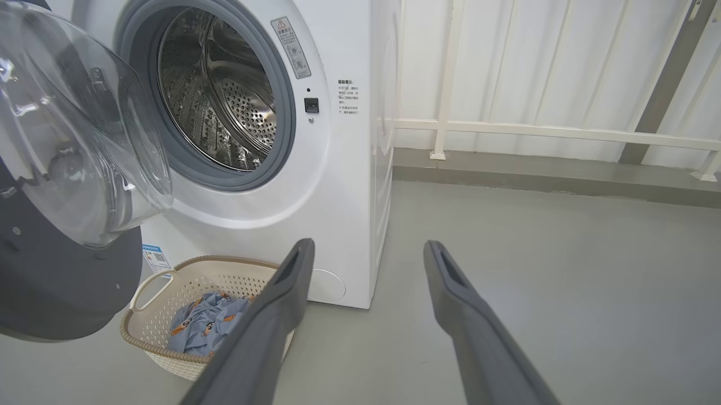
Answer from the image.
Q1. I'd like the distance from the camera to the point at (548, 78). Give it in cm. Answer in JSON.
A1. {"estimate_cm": 100.8}

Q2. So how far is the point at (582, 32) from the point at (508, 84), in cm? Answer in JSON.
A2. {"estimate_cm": 27.4}

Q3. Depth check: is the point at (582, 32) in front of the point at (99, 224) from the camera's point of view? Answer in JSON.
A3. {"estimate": false}

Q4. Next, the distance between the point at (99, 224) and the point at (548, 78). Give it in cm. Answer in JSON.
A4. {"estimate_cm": 130.2}

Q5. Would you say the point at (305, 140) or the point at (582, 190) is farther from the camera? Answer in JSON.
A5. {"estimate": "point at (582, 190)"}

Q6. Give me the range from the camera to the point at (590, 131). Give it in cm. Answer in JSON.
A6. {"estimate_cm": 103.6}

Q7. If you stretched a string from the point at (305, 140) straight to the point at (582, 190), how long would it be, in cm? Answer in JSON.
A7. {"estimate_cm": 114.0}

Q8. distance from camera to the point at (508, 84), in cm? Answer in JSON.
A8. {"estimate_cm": 106.5}

